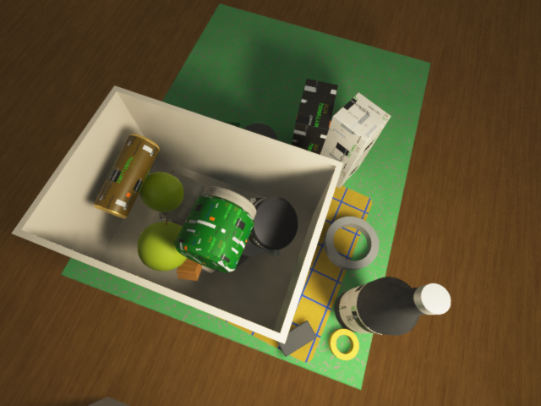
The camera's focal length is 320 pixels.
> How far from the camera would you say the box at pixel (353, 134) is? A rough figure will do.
0.52 m
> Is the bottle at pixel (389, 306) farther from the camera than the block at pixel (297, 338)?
no
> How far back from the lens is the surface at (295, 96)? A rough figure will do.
0.78 m
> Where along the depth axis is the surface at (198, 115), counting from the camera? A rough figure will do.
0.49 m
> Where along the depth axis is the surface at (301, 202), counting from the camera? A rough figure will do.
0.64 m
